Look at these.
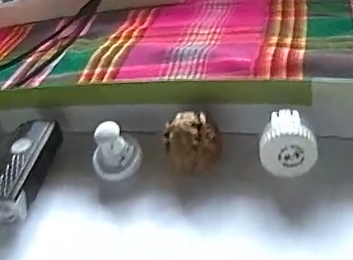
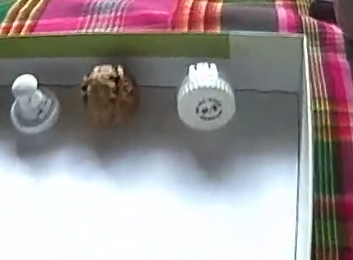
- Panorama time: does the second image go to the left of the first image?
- no
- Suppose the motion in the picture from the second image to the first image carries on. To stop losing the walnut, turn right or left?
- right
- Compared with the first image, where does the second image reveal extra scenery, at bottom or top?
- bottom
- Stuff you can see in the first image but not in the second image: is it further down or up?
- up
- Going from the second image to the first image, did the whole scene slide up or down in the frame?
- down
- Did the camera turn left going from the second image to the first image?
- yes
